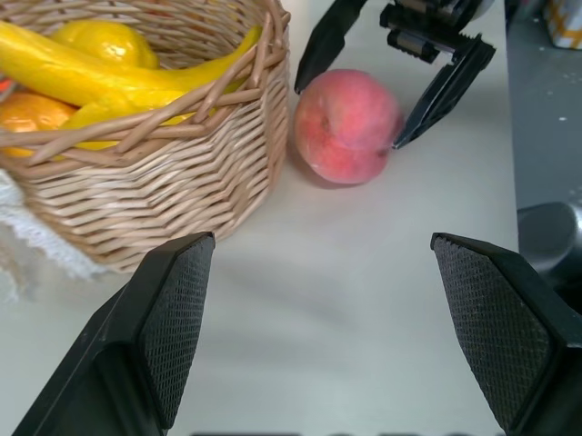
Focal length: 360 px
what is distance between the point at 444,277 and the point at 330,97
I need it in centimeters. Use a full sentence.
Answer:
The straight-line distance between the point at 444,277 and the point at 330,97 is 13.8 cm.
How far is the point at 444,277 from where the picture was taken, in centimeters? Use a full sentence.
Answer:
The point at 444,277 has a depth from the camera of 9.9 cm.
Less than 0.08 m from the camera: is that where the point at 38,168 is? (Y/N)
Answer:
N
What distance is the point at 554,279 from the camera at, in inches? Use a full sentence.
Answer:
The range from the camera to the point at 554,279 is 13.8 in.
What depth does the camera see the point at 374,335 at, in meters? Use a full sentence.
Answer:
The range from the camera to the point at 374,335 is 0.187 m.
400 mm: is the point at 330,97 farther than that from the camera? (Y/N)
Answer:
N
